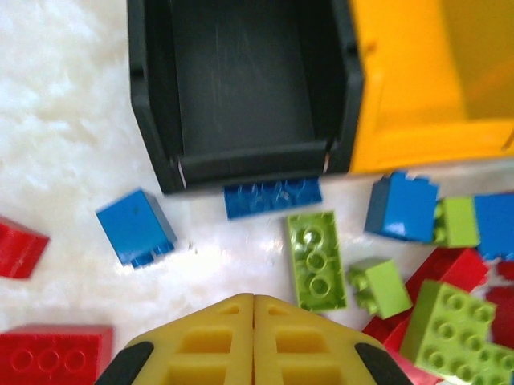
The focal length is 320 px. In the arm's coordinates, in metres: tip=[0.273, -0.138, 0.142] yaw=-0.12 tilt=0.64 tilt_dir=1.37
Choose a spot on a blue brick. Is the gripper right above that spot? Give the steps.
Blue brick: pixel (255, 198)
Where the gripper would land: (242, 277)
Offset right in the image ≈ 0.008 m
Offset up in the image ≈ 0.052 m
Image right, in the arm's axes = (cos(yaw), sin(yaw)) = (cos(-0.12), sin(-0.12)) = (0.993, -0.120)
Image up, in the arm's axes = (-sin(yaw), cos(yaw)) = (0.120, 0.993)
Move = offset right · image right + offset up · image up = 0.008 · (0.993, -0.120) + 0.052 · (0.120, 0.993) = (0.014, 0.051) m
Goal = tip + move = (0.273, -0.138) + (0.014, 0.051) = (0.287, -0.087) m
Distance to move = √(0.014² + 0.051²) = 0.053 m
Lined up (within 0.02 m)? 0.053 ≥ 0.02, so no
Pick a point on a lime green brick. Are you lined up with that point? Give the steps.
Lime green brick: pixel (375, 278)
Where the gripper would land: (242, 277)
Offset right in the image ≈ 0.081 m
Offset up in the image ≈ 0.001 m
Image right, in the arm's axes = (cos(yaw), sin(yaw)) = (cos(-0.12), sin(-0.12)) = (0.993, -0.120)
Image up, in the arm's axes = (-sin(yaw), cos(yaw)) = (0.120, 0.993)
Move = offset right · image right + offset up · image up = 0.081 · (0.993, -0.120) + 0.001 · (0.120, 0.993) = (0.081, -0.009) m
Goal = tip + move = (0.273, -0.138) + (0.081, -0.009) = (0.354, -0.147) m
Distance to move = √(0.081² + (-0.009)²) = 0.081 m
Lined up (within 0.02 m)? 0.081 ≥ 0.02, so no
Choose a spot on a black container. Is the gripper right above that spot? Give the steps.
Black container: pixel (246, 86)
Where the gripper would land: (242, 277)
Offset right in the image ≈ 0.002 m
Offset up in the image ≈ 0.142 m
Image right, in the arm's axes = (cos(yaw), sin(yaw)) = (cos(-0.12), sin(-0.12)) = (0.993, -0.120)
Image up, in the arm's axes = (-sin(yaw), cos(yaw)) = (0.120, 0.993)
Move = offset right · image right + offset up · image up = 0.002 · (0.993, -0.120) + 0.142 · (0.120, 0.993) = (0.019, 0.141) m
Goal = tip + move = (0.273, -0.138) + (0.019, 0.141) = (0.292, 0.003) m
Distance to move = √(0.019² + 0.141²) = 0.142 m
Lined up (within 0.02 m)? 0.142 ≥ 0.02, so no
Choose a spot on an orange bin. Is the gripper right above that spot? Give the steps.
Orange bin: pixel (438, 56)
Where the gripper would land: (242, 277)
Offset right in the image ≈ 0.154 m
Offset up in the image ≈ 0.172 m
Image right, in the arm's axes = (cos(yaw), sin(yaw)) = (cos(-0.12), sin(-0.12)) = (0.993, -0.120)
Image up, in the arm's axes = (-sin(yaw), cos(yaw)) = (0.120, 0.993)
Move = offset right · image right + offset up · image up = 0.154 · (0.993, -0.120) + 0.172 · (0.120, 0.993) = (0.174, 0.152) m
Goal = tip + move = (0.273, -0.138) + (0.174, 0.152) = (0.447, 0.014) m
Distance to move = √(0.174² + 0.152²) = 0.231 m
Lined up (within 0.02 m)? 0.231 ≥ 0.02, so no
